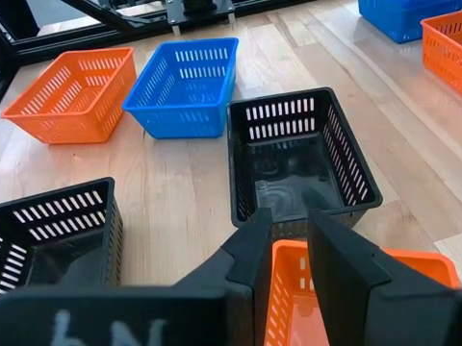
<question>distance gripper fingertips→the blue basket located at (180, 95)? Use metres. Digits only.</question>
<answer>0.385</answer>
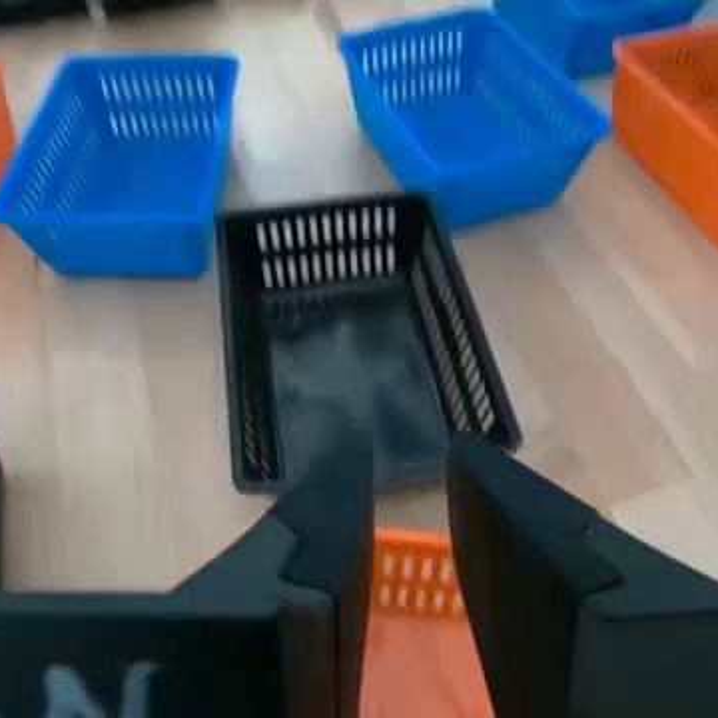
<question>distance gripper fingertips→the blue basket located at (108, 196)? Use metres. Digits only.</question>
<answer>0.371</answer>
